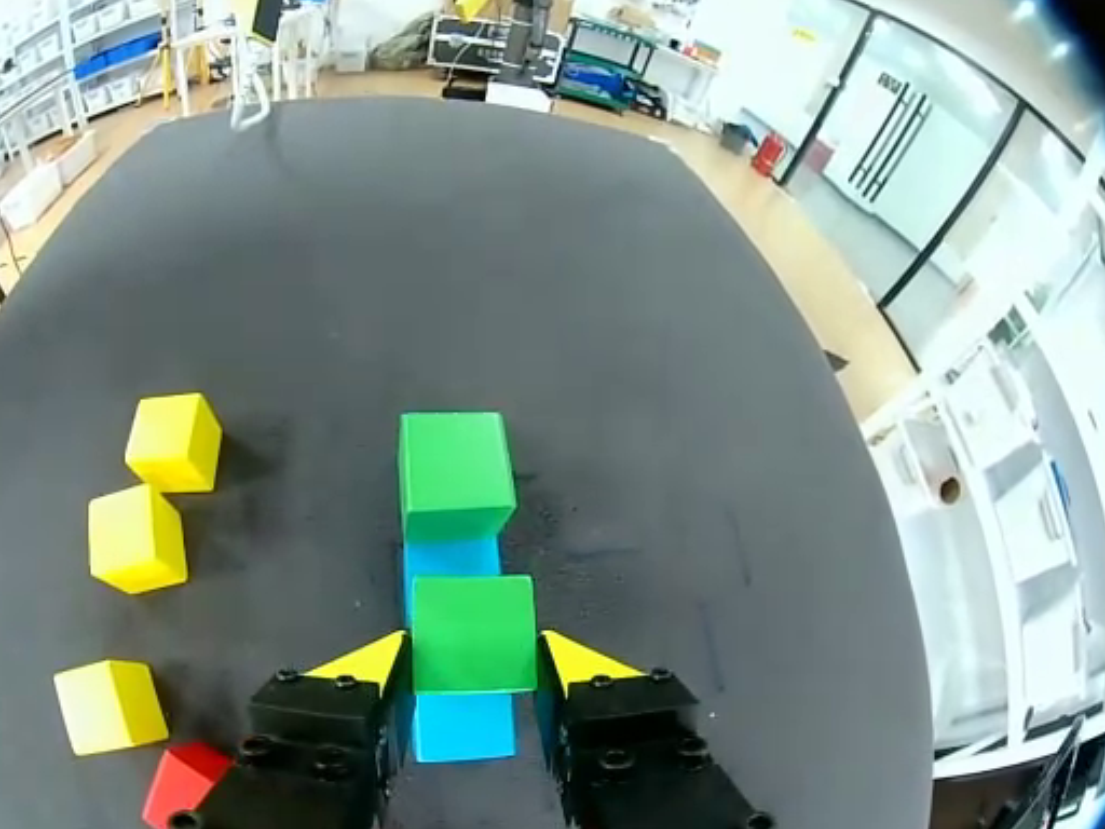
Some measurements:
Question: open gripper how much for the green cube @ [473, 637], in cm? No need to be exact.
Answer: That'd be about 3 centimetres.

Question: Do you think the blue cube @ [460, 726] or the yellow cube @ [178, 435] is closer to the camera?
Answer: The closer one is the blue cube.

Question: camera to the green cube @ [473, 637] distance pls
Report lengths in cm. No need to be exact.
Answer: Estimated at 10 centimetres.

